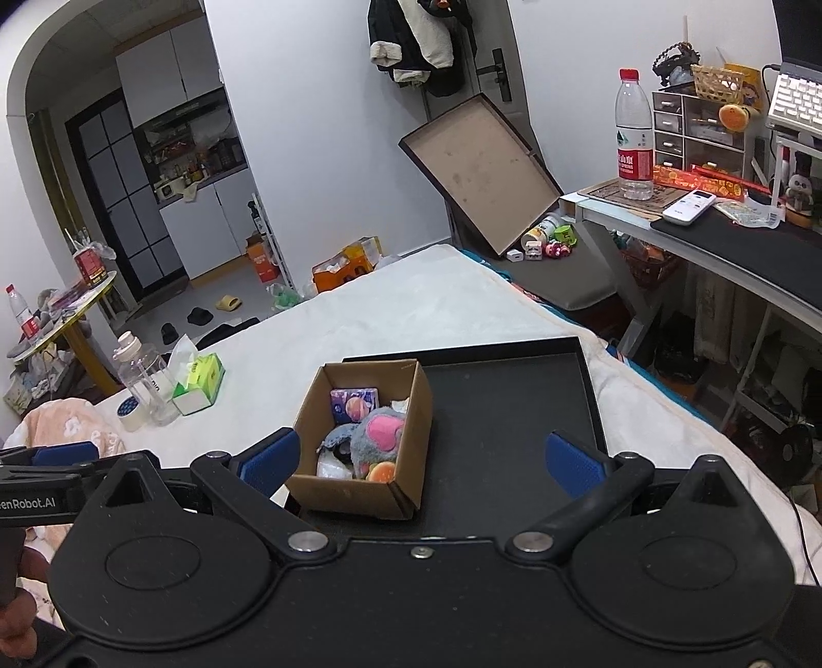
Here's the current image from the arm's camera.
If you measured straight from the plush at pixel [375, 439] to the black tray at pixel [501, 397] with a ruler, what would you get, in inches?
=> 8.5 inches
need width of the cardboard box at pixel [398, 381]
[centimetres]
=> 18.1 centimetres
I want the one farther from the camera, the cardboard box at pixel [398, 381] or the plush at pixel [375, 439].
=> the cardboard box
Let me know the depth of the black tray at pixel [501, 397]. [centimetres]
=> 57.9 centimetres
